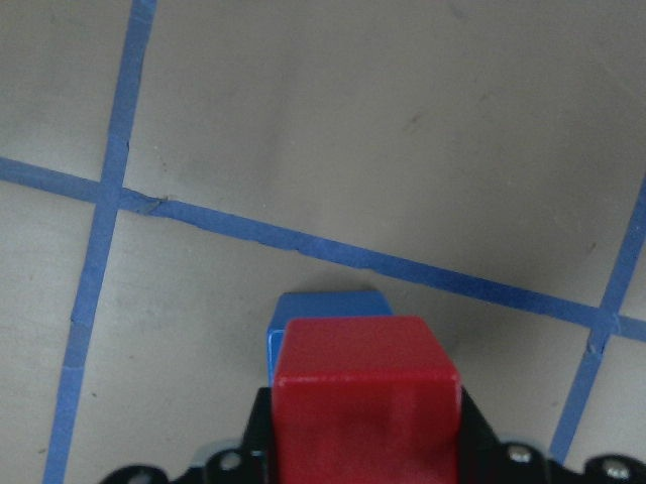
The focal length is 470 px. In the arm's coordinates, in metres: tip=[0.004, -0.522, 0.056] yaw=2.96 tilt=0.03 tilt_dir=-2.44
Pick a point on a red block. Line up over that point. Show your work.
Red block: at (366, 393)
Spot straight below the gripper: (359, 410)
Offset right in the image: about 0.000 m
Offset up in the image: about 0.017 m
Image right, in the arm's axes = (cos(yaw), sin(yaw)) = (cos(2.96), sin(2.96)) = (-0.984, 0.181)
Image up, in the arm's axes = (-sin(yaw), cos(yaw)) = (-0.181, -0.984)
Move = offset right * image right + offset up * image up = 0.000 * (-0.984, 0.181) + 0.017 * (-0.181, -0.984) = (-0.003, -0.017) m
New position = tip + move = (0.004, -0.522) + (-0.003, -0.017) = (0.001, -0.539) m
Length of the move = sqrt((-0.003)^2 + (-0.017)^2) = 0.017 m
Lined up already (within 0.02 m)? 0.017 < 0.02, so yes
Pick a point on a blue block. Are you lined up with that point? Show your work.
Blue block: at (361, 303)
Spot straight below the gripper: (359, 410)
Offset right in the image: about 0.006 m
Offset up in the image: about 0.029 m
Image right, in the arm's axes = (cos(yaw), sin(yaw)) = (cos(2.96), sin(2.96)) = (-0.984, 0.181)
Image up, in the arm's axes = (-sin(yaw), cos(yaw)) = (-0.181, -0.984)
Move = offset right * image right + offset up * image up = 0.006 * (-0.984, 0.181) + 0.029 * (-0.181, -0.984) = (-0.011, -0.027) m
New position = tip + move = (0.004, -0.522) + (-0.011, -0.027) = (-0.007, -0.549) m
Length of the move = sqrt((-0.011)^2 + (-0.027)^2) = 0.029 m
Lined up (within 0.02 m)? 0.029 >= 0.02, so no
